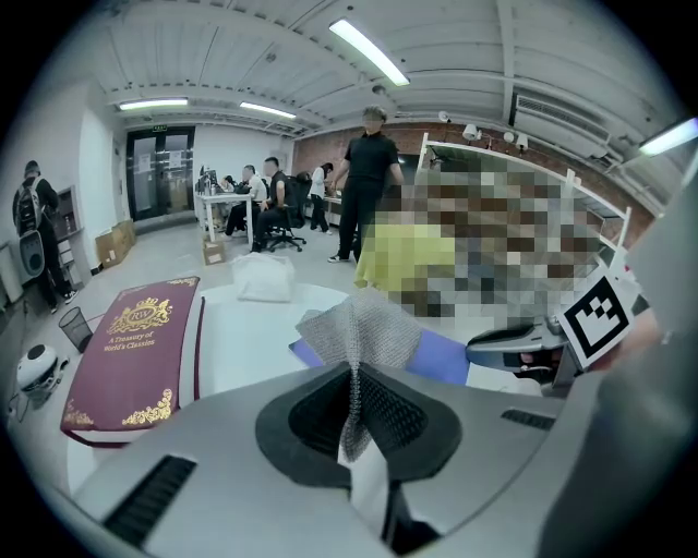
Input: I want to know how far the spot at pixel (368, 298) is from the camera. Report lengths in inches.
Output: About 5.6 in from the camera.
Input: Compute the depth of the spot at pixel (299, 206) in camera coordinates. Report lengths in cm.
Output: Its depth is about 208.1 cm.
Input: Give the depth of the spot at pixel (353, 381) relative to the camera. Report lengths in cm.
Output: The depth is 9.6 cm.
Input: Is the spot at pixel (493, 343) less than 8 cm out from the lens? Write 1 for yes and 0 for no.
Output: 0
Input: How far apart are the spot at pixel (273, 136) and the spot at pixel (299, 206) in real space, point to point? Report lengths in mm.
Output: I'd say 3780 mm.
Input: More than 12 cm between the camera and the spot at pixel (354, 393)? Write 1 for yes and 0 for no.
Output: 0
